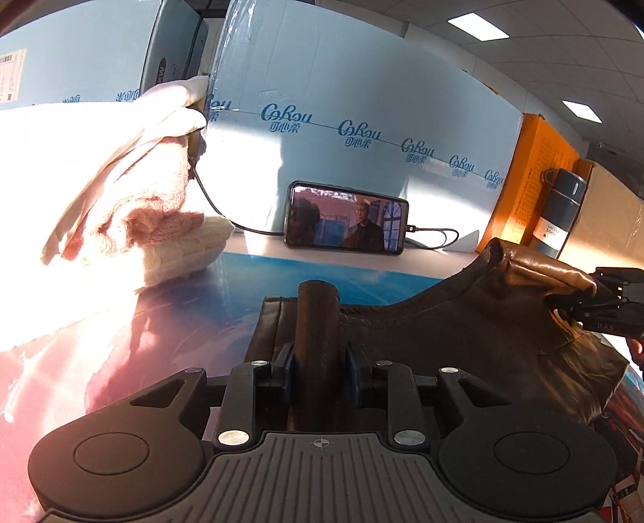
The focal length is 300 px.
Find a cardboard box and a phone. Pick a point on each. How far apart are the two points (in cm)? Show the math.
Cardboard box: pixel (542, 149), depth ≈ 39.4 cm
Phone: pixel (325, 217), depth ≈ 34.2 cm
Offset in the image plane ≈ 41.8 cm
Depth offset = 39.4 - 34.2 = 5.2 cm
Straight-line distance = √(offset in the image plane² + depth offset²) = √(41.8² + 5.2²) = 42.1 cm
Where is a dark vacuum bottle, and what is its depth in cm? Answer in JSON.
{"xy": [562, 204], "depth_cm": 39.9}
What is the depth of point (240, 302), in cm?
22.7
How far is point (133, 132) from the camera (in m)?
0.127
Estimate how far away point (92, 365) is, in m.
0.132
